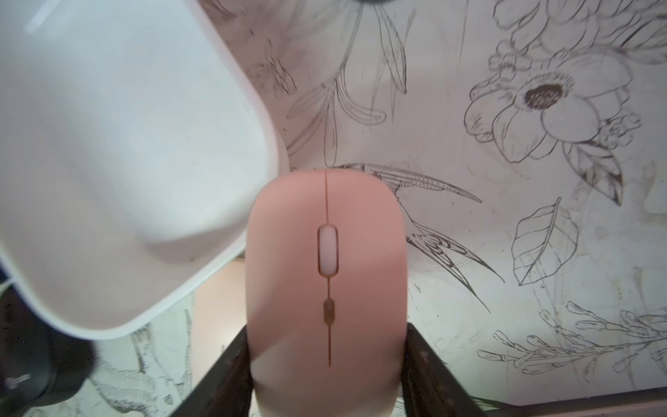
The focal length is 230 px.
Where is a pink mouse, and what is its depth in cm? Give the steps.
Pixel: (327, 258)
Endpoints: (246, 293), (406, 293)
Apparent size = 406 − 246 = 160 px
True size ≈ 5.6 cm
Distance from the camera = focal length × true size / apparent size = 230 × 5.6 / 160 = 8.1 cm
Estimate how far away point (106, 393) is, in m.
0.20
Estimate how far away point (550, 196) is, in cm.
15.7
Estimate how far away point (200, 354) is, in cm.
19.2
